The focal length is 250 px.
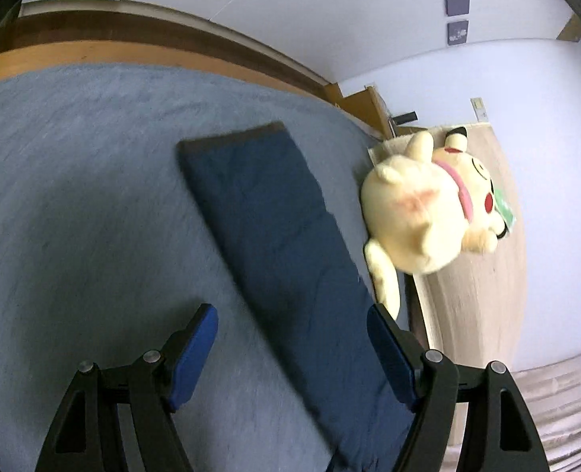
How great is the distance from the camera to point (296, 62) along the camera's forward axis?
1.180m

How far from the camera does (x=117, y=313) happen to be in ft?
0.229

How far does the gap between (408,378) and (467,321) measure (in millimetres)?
615

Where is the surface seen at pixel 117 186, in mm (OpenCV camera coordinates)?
(-68, -20, 77)

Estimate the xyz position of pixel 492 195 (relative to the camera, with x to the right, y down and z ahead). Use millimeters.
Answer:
(357, -75, 319)

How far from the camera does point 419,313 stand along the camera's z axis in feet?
1.873

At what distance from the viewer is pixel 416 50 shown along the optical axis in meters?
1.083

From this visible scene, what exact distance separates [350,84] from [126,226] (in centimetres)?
181.9

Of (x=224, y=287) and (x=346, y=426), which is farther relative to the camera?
(x=346, y=426)

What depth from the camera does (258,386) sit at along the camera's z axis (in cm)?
11.6

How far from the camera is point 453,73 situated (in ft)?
3.427

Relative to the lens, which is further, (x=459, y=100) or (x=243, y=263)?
(x=459, y=100)

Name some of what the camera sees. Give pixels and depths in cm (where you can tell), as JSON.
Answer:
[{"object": "plush toy", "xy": [426, 208], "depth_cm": 29.2}, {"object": "outstretched sleeve", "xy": [274, 248]}]

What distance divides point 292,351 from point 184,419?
0.251 ft

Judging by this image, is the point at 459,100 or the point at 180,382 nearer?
the point at 180,382

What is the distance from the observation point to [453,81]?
1069 millimetres

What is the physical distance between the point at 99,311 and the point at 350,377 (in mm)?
179

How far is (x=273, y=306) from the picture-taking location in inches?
5.25
